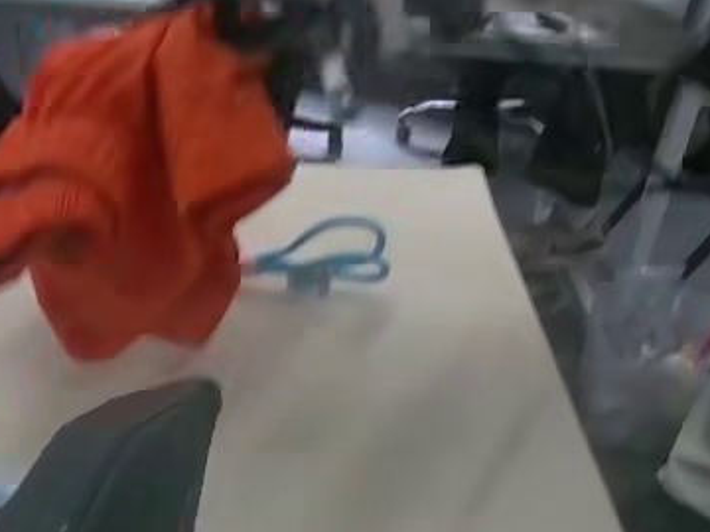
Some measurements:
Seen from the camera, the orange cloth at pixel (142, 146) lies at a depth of 36.5 centimetres.
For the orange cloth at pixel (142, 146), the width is 11.3 centimetres.
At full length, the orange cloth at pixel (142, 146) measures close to 16.4 centimetres.
